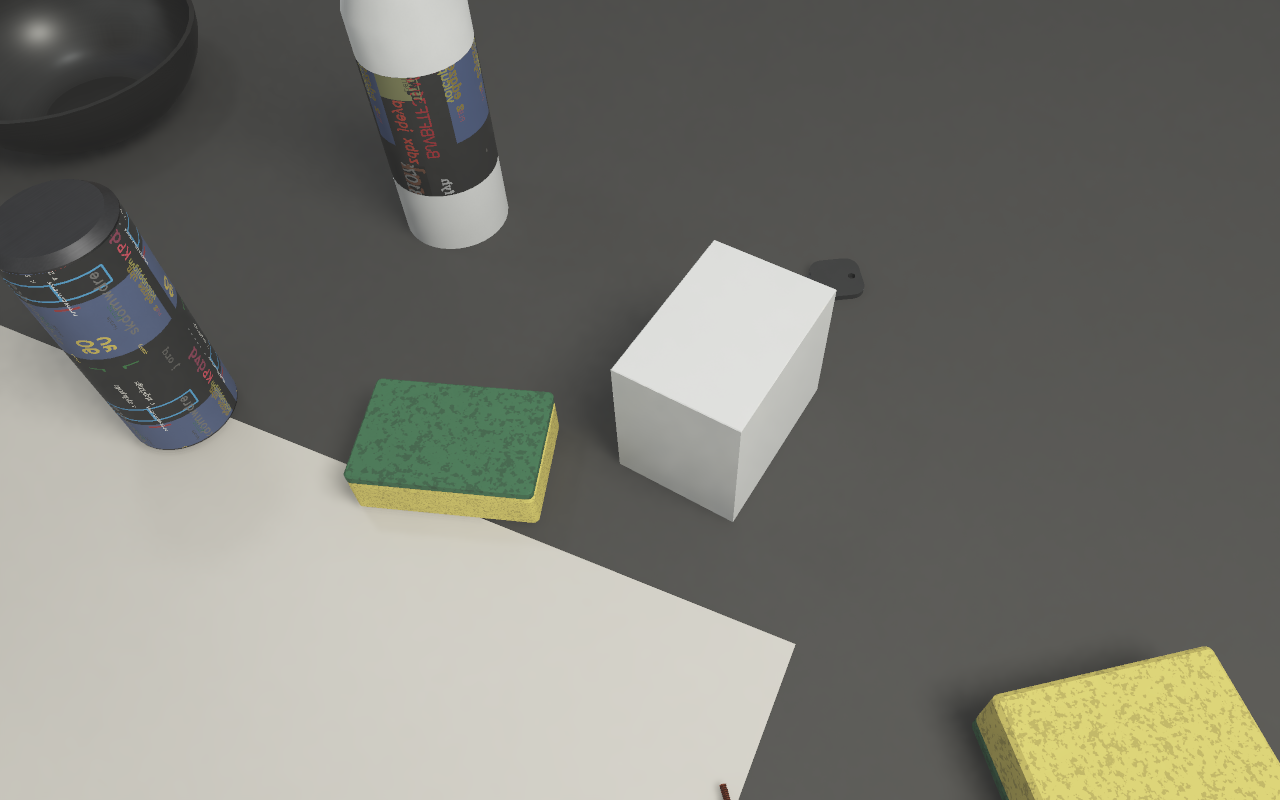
What's the z-distance of pixel x=127, y=31 from the camera?
A: 65.5 cm
B: 33.4 cm
-> A
Give the depth of the key @ x=838, y=277 relative to the camera.
A: 73.7 cm
B: 52.0 cm
C: 104.4 cm
-> B
Determine whether the can @ x=114, y=311 or pixel x=907, y=207 is closer to the camera.
A: pixel x=907, y=207
B: the can @ x=114, y=311
-> B
Length of the straight line joining the sponge @ x=454, y=450 and the key @ x=838, y=277?
A: 45.0 cm
B: 88.0 cm
C: 23.1 cm
D: 11.8 cm
-> C
Which of pixel x=603, y=386 and the block @ x=721, y=377 is at the front, depth-wise?
A: pixel x=603, y=386
B: the block @ x=721, y=377
-> B
How far off is the block @ x=721, y=377 from the can @ x=114, y=311?
A: 6.1 cm
B: 12.4 cm
C: 3.0 cm
D: 25.3 cm
-> D
Does pixel x=1185, y=715 or the sponge @ x=454, y=450 sit farther from the camera?
A: pixel x=1185, y=715
B: the sponge @ x=454, y=450
-> B
